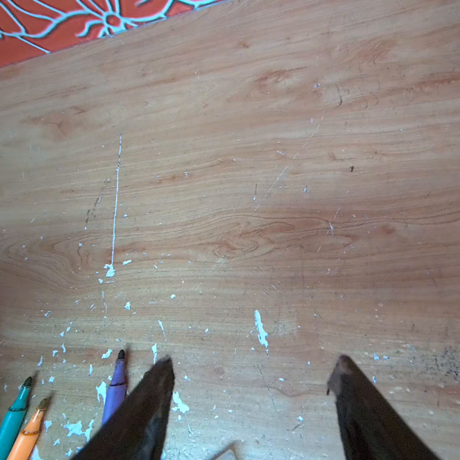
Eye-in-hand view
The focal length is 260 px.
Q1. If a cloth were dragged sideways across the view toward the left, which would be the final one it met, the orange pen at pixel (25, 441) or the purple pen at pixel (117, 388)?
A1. The orange pen

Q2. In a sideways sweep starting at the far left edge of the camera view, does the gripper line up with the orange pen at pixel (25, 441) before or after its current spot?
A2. Before

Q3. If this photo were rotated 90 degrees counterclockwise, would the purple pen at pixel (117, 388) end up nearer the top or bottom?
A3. Bottom

